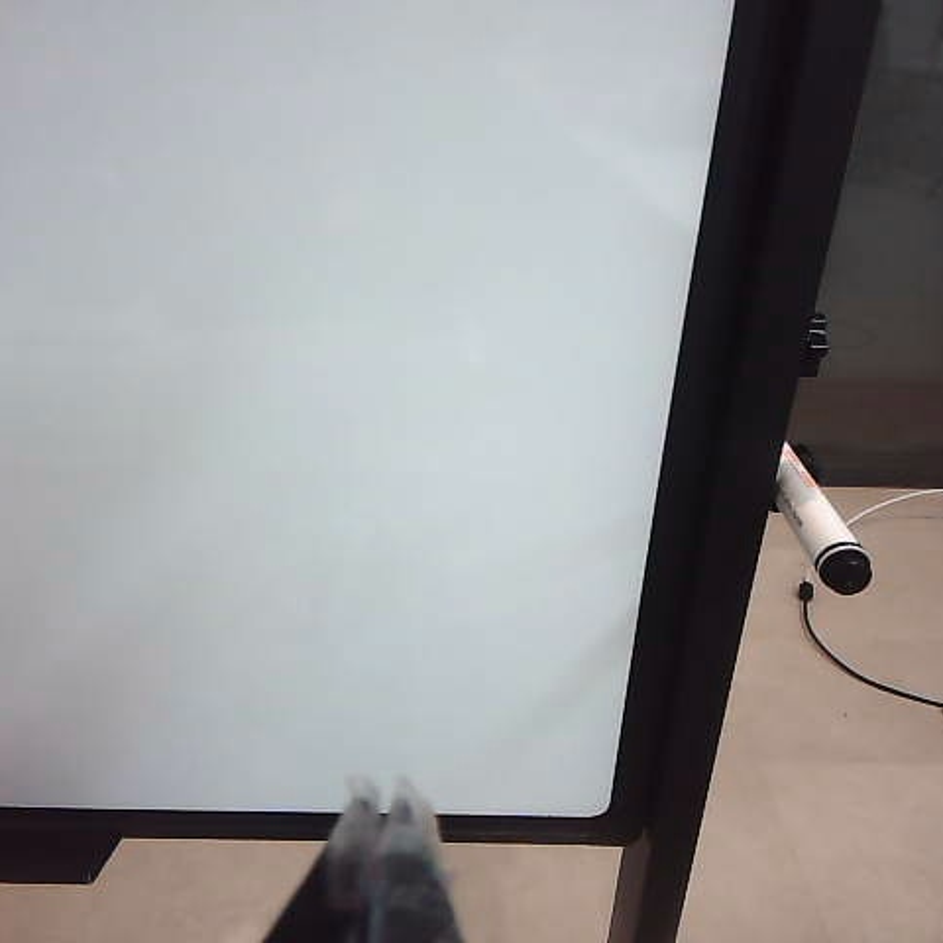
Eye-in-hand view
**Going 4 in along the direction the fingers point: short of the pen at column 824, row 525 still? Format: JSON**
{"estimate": true}

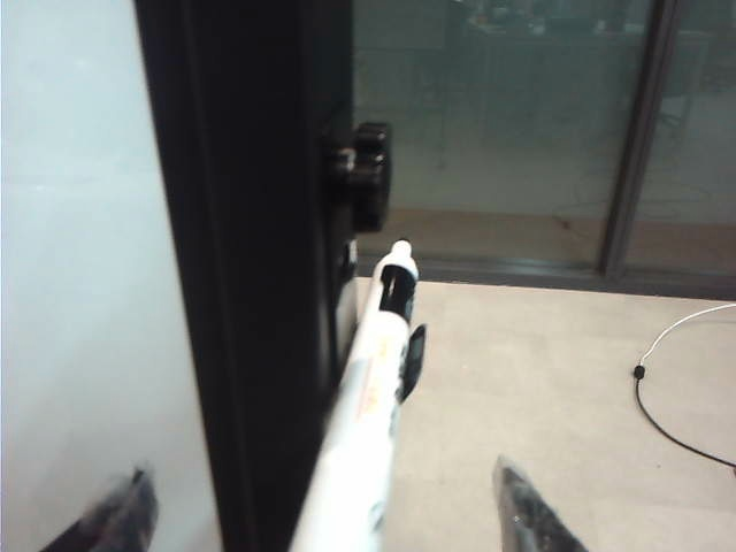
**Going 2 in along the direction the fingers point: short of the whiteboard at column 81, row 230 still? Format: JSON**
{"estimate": false}

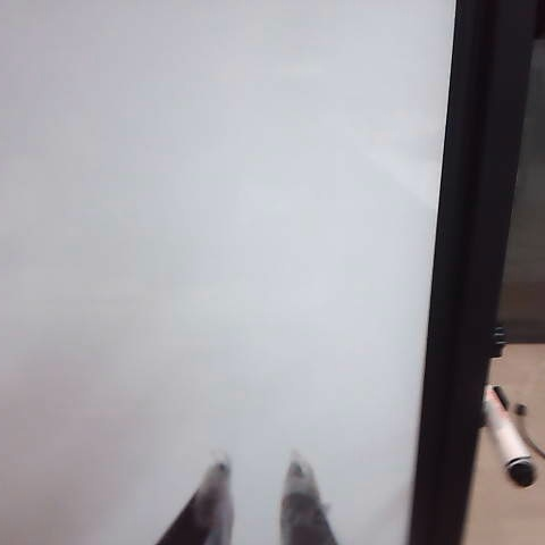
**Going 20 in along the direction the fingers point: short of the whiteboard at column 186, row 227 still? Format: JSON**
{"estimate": false}

